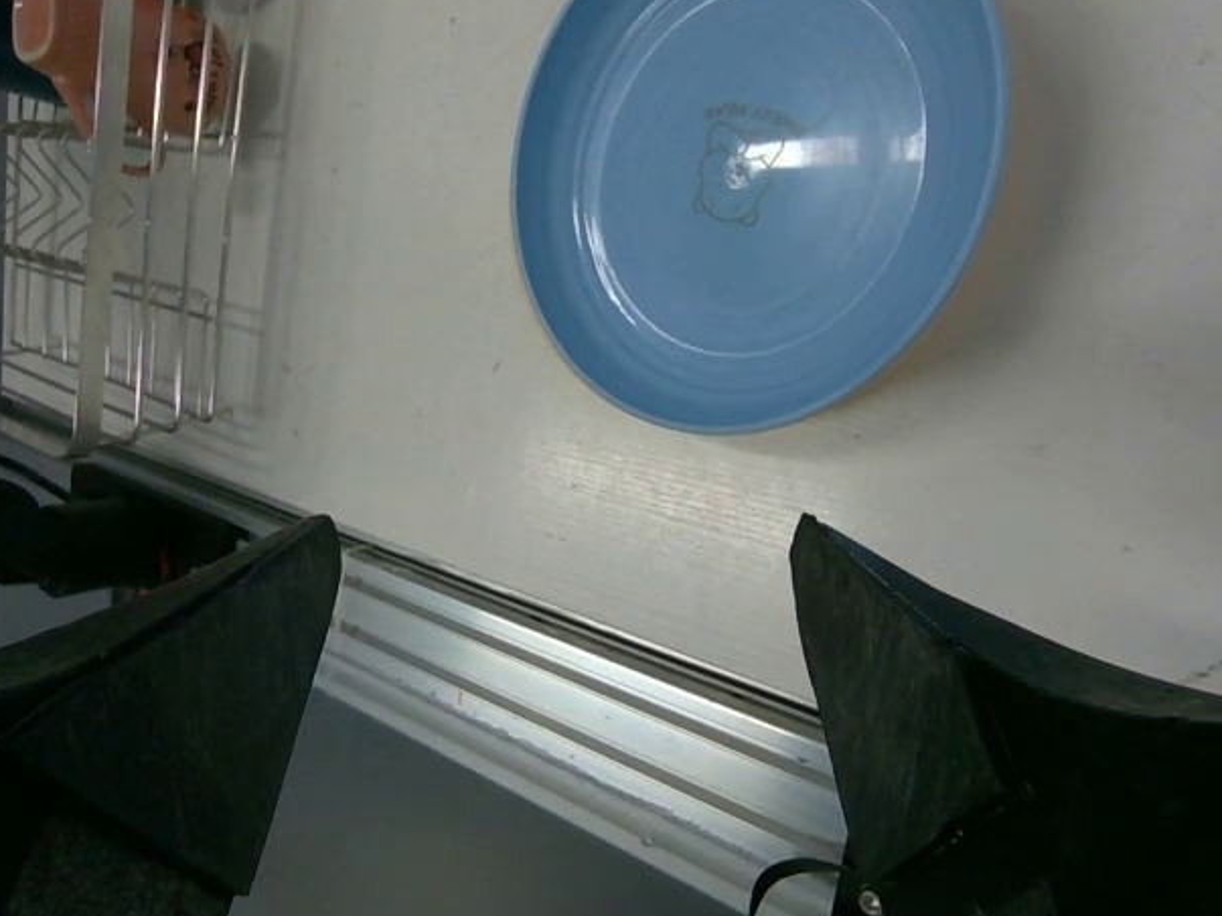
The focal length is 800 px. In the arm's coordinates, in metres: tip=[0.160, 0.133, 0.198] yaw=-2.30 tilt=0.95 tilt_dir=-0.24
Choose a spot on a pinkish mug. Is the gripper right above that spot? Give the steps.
Pinkish mug: at (57, 7)
Spot straight below the gripper: (850, 456)
Gap right in the image ≈ -0.358 m
Gap up in the image ≈ 0.214 m
Image right, in the arm's axes = (cos(yaw), sin(yaw)) = (cos(-2.30), sin(-2.30)) = (-0.666, -0.746)
Image up, in the arm's axes = (-sin(yaw), cos(yaw)) = (0.746, -0.666)
Move = gap right * image right + gap up * image up = -0.358 * (-0.666, -0.746) + 0.214 * (0.746, -0.666) = (0.398, 0.125) m
New position = tip + move = (0.160, 0.133) + (0.398, 0.125) = (0.558, 0.258) m
Length of the move = sqrt(0.398^2 + 0.125^2) = 0.417 m
Lined up (within 0.02 m)? 0.417 >= 0.02, so no
